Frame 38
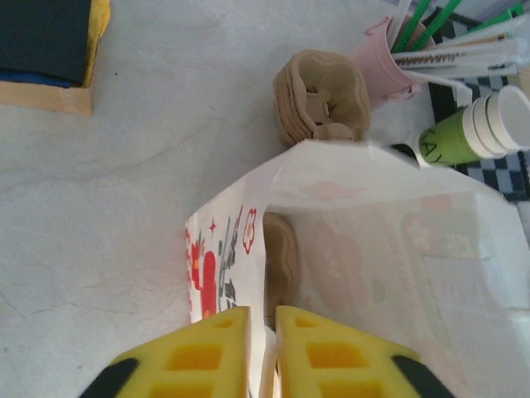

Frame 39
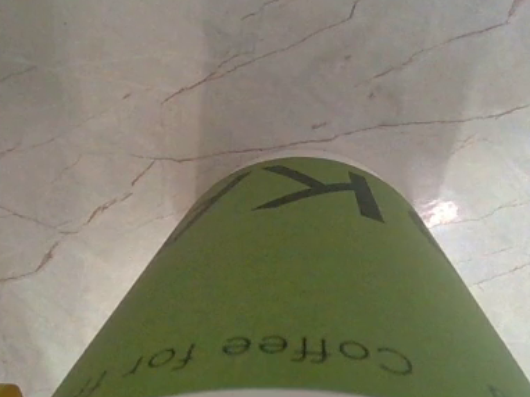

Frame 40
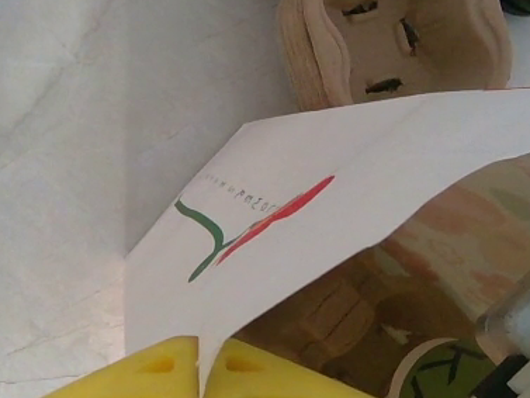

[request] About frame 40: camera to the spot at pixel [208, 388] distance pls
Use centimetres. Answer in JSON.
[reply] {"value_cm": 7.3}
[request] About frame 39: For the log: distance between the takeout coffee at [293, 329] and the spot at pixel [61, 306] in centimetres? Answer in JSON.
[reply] {"value_cm": 11.9}
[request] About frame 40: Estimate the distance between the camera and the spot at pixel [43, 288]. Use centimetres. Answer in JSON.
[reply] {"value_cm": 31.0}
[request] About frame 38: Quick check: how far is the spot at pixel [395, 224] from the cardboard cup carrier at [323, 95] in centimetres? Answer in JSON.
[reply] {"value_cm": 24.8}
